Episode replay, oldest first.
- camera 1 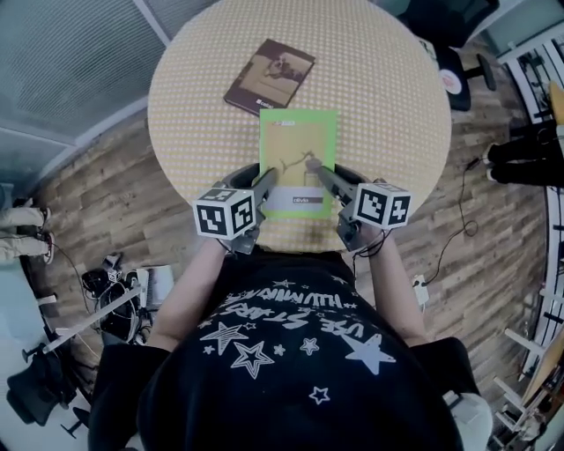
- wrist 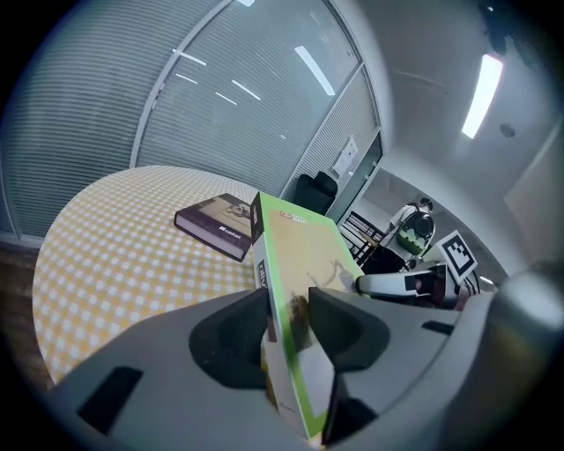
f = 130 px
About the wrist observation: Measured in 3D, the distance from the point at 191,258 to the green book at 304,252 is 183 millimeters.
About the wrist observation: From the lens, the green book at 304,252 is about 133 millimeters away.
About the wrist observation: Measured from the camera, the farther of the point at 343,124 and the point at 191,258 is the point at 343,124.
